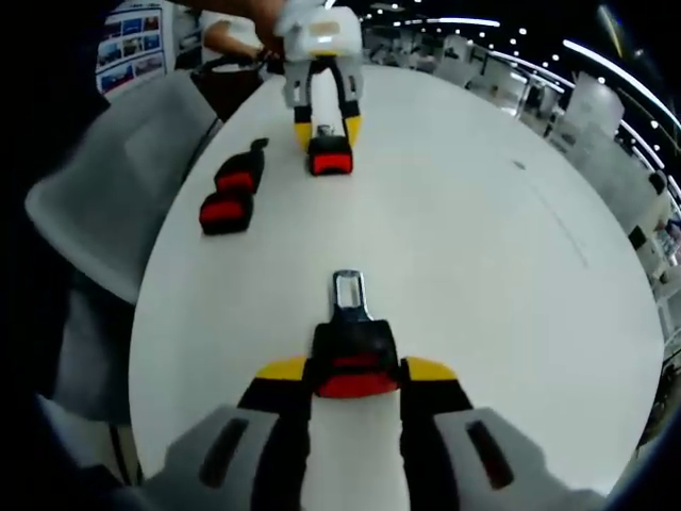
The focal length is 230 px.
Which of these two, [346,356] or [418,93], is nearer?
[346,356]

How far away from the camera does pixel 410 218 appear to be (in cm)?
21.8

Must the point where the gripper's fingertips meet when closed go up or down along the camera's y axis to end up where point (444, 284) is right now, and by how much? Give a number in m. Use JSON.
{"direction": "up", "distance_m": 0.041}

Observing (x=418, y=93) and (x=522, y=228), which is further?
(x=418, y=93)

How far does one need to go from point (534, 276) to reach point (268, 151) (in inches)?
15.23

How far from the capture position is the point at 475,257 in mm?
194

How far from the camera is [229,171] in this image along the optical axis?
8.12 inches

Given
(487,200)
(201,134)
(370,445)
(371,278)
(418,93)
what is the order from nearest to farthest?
(370,445) → (371,278) → (487,200) → (201,134) → (418,93)

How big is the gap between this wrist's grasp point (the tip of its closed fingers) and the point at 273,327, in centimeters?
6.4

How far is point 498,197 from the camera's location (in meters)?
0.26

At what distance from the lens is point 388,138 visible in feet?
1.08

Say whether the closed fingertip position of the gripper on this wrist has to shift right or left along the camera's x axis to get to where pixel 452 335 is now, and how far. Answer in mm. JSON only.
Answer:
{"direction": "right", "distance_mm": 75}

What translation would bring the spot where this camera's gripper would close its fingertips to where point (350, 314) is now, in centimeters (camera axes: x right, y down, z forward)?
(-0.2, -2.4, 2.4)

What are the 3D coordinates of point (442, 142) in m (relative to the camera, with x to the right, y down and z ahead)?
(0.172, -0.215, 0.345)

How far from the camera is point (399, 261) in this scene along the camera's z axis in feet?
0.62

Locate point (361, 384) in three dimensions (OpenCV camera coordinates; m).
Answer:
(0.007, 0.065, 0.103)

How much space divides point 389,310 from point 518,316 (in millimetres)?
126

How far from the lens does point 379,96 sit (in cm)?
52.3

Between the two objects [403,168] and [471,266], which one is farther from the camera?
[403,168]

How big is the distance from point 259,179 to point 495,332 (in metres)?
0.28

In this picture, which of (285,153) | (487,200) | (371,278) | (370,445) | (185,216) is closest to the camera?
(370,445)

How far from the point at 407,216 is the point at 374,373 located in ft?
0.53

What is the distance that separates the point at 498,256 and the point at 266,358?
0.23 meters

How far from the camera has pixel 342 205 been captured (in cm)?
22.5

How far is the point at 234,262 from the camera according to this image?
180mm

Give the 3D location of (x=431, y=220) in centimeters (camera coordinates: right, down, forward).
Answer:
(8.6, -4.0, 21.8)

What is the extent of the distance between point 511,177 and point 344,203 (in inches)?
12.45
